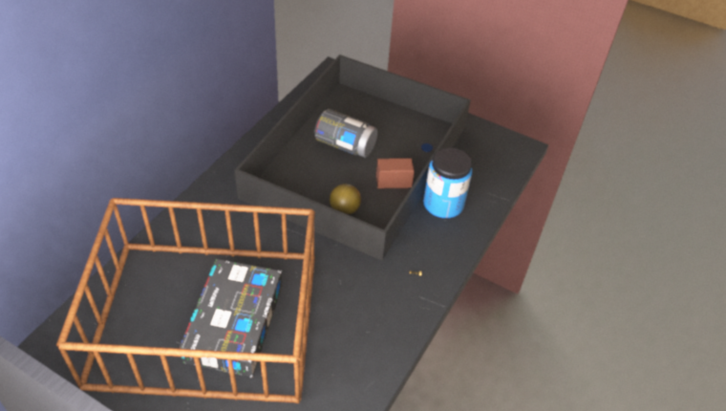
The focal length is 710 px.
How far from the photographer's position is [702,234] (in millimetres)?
2581

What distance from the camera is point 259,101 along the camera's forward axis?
5.744 feet

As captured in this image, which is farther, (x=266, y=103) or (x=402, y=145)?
(x=266, y=103)

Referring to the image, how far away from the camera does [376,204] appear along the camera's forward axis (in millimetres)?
1322

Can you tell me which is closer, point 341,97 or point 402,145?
point 402,145

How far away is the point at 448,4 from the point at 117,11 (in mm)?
879

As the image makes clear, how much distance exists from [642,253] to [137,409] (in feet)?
6.494

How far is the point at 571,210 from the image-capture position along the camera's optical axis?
262.6 centimetres

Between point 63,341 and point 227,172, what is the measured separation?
49.8 centimetres

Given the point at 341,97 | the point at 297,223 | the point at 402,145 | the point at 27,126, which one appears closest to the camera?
the point at 27,126

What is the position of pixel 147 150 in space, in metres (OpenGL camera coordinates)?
(-0.439, 0.112, -1.433)

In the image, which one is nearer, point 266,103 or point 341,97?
point 341,97

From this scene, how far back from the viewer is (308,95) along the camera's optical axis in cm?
142.3

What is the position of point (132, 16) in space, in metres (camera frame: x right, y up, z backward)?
(-0.406, 0.332, -1.234)

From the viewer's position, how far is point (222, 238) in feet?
4.105

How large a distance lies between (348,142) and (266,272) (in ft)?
1.122

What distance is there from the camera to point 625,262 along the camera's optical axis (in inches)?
97.48

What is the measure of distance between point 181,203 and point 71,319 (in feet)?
0.825

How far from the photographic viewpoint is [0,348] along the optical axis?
0.904m

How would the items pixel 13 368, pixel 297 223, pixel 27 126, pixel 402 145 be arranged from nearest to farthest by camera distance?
pixel 13 368 < pixel 27 126 < pixel 297 223 < pixel 402 145

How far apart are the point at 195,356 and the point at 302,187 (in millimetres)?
466

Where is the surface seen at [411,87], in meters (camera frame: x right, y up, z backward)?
(0.100, 0.245, -1.470)

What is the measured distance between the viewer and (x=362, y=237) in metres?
1.219
